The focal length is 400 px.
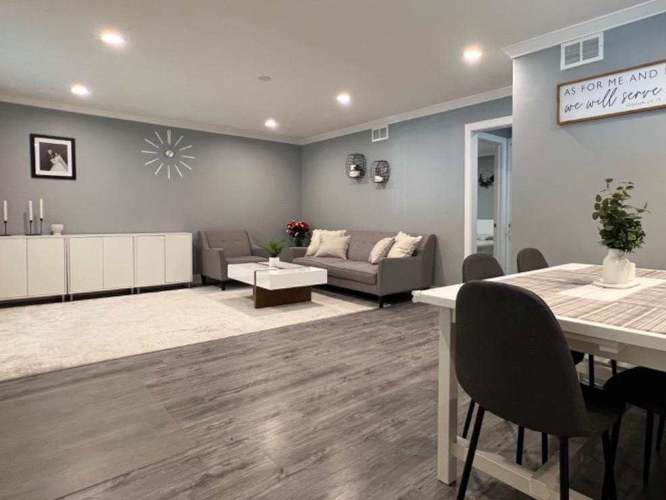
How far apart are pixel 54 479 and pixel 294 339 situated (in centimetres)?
186

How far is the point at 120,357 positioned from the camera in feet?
11.0

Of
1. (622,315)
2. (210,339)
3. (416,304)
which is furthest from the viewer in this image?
(416,304)

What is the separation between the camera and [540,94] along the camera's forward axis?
2.95 meters

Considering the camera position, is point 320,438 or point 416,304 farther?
point 416,304

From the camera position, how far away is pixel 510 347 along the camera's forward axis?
107 cm

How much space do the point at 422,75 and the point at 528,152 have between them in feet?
4.79

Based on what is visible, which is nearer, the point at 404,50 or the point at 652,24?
the point at 652,24

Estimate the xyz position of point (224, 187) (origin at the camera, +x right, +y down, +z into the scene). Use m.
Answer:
(-1.66, -1.02, 6.88)

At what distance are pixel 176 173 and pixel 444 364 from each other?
582cm

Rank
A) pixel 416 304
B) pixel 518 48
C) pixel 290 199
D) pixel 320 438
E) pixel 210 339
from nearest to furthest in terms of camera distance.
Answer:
pixel 320 438 → pixel 518 48 → pixel 210 339 → pixel 416 304 → pixel 290 199

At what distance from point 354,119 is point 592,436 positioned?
5412 millimetres

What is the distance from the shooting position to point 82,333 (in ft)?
13.3

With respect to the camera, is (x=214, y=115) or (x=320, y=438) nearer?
(x=320, y=438)

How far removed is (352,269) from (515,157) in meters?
2.51

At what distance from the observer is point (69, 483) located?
1.87m

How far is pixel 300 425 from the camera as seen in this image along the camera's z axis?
2.17 metres

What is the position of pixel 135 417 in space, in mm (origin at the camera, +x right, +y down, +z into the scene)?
(-1009, 879, 2395)

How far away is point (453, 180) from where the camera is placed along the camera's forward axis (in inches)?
189

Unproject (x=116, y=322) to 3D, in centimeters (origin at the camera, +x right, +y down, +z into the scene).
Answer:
(-205, 69, 443)

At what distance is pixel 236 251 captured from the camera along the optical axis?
6649mm

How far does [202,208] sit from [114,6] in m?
3.97

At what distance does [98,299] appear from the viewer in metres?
5.61
